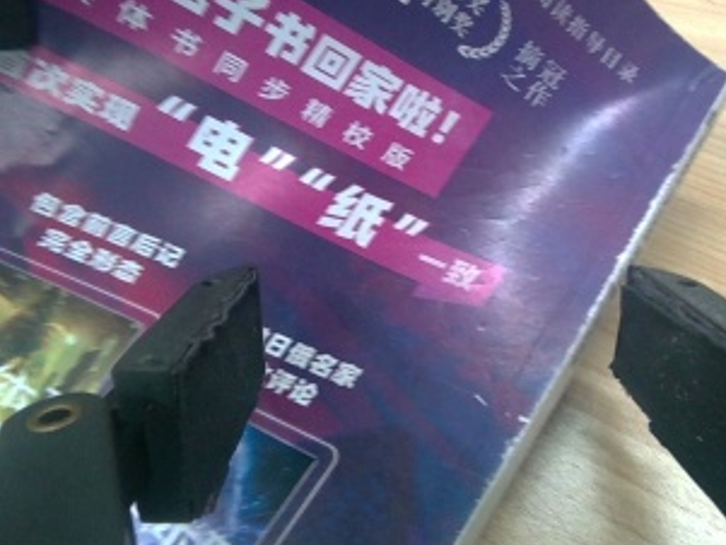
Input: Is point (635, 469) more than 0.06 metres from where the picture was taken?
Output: yep
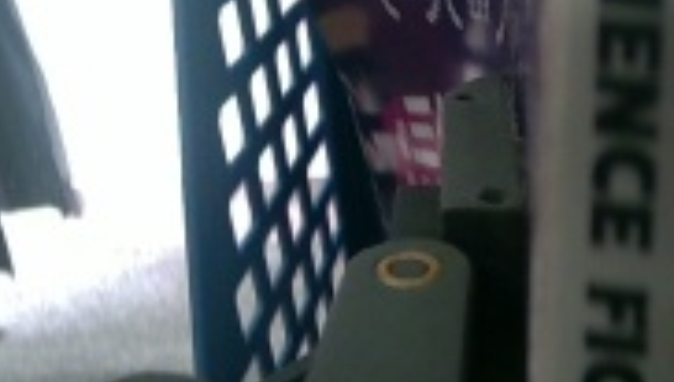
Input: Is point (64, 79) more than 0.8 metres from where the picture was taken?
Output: yep
